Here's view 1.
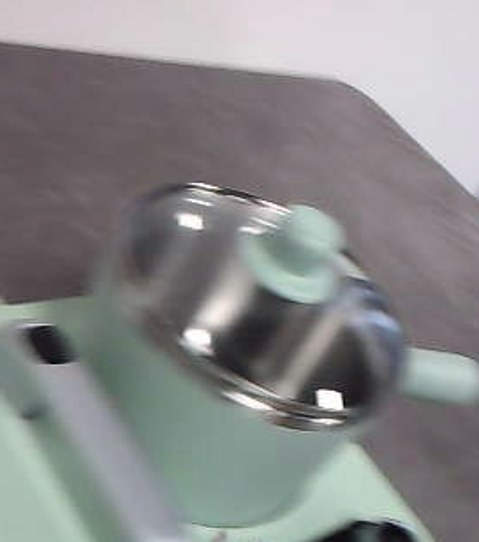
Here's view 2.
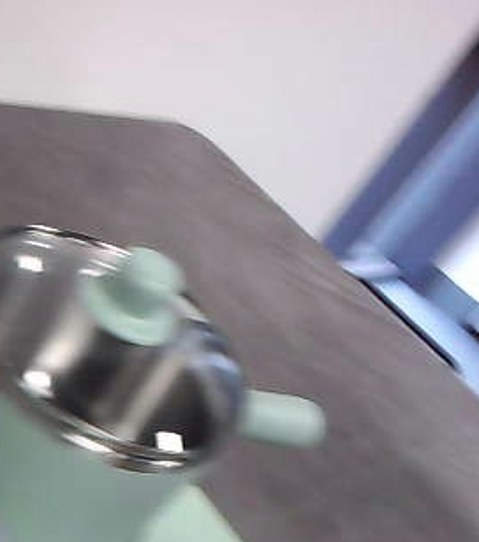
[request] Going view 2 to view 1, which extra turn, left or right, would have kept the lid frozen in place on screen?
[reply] right
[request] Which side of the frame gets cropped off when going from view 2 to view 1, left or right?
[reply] right
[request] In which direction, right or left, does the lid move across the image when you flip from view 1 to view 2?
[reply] left
